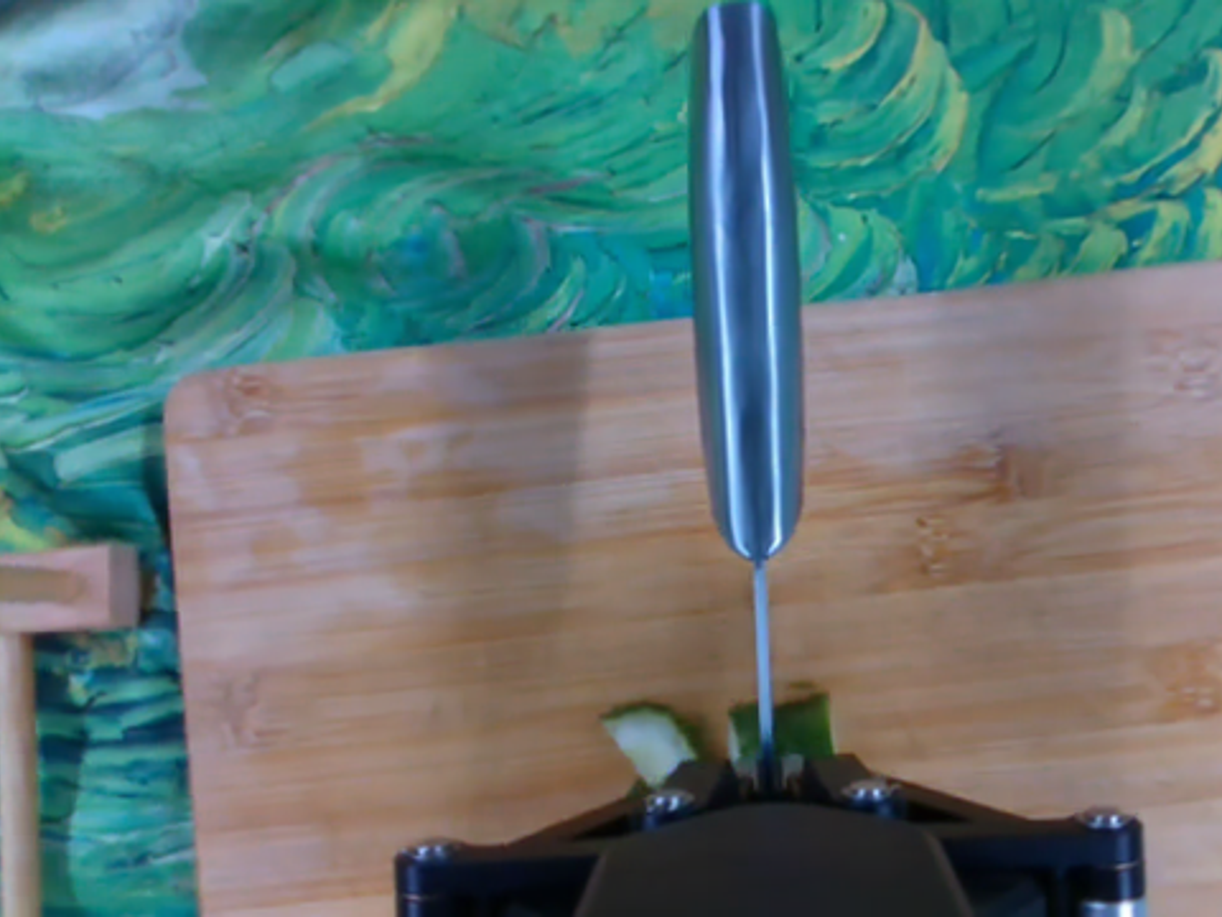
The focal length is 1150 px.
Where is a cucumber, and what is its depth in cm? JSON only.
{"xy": [647, 729], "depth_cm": 30.3}
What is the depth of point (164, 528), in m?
0.32
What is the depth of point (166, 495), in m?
0.32
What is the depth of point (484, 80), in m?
0.33
